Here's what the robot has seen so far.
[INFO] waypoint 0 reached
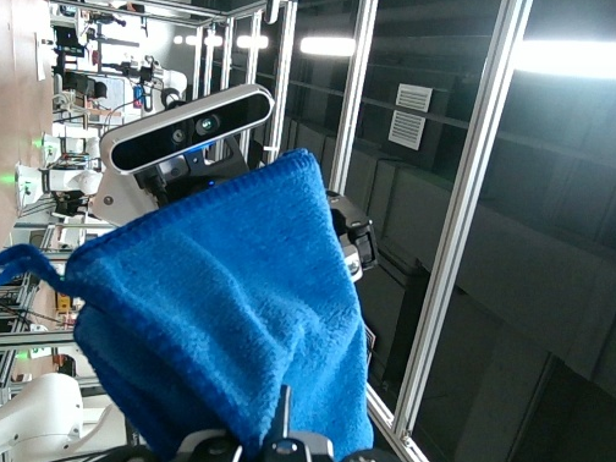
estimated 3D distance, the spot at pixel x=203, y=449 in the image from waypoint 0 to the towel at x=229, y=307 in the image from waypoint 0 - 0.036 m
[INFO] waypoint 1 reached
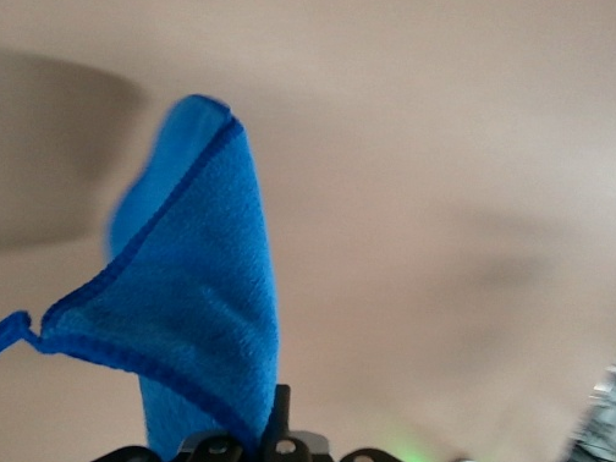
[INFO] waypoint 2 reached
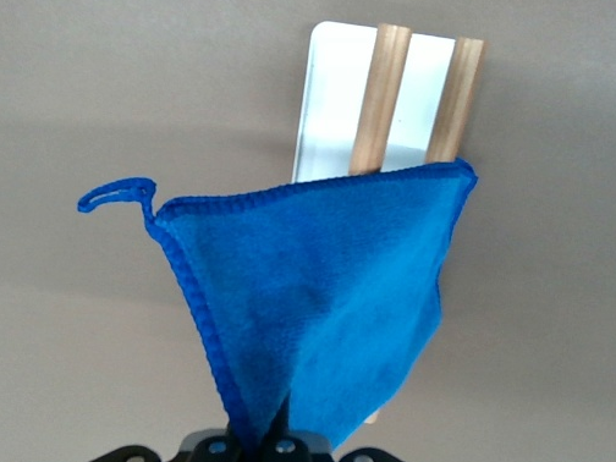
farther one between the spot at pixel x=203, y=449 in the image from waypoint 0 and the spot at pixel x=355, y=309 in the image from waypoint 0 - the spot at pixel x=355, y=309 in the image from waypoint 0
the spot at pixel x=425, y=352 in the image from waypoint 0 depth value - 1.079 m
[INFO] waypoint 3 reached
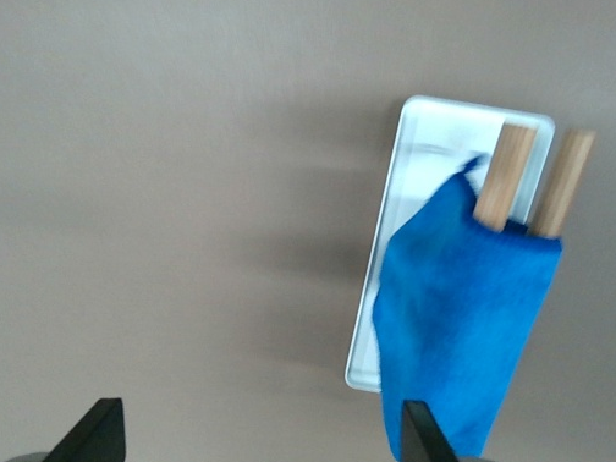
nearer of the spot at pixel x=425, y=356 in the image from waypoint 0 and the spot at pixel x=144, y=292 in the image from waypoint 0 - the spot at pixel x=144, y=292 in the image from waypoint 0
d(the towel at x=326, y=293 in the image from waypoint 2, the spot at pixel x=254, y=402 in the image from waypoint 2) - 0.044 m
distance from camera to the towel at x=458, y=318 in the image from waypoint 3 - 0.245 m
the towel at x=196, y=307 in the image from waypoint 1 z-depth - 0.139 m
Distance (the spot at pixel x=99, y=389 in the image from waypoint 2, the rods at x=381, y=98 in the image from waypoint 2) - 0.384 m
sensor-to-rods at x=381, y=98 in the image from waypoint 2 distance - 0.209 m
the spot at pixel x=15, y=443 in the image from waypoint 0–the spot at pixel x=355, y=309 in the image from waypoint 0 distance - 0.869 m
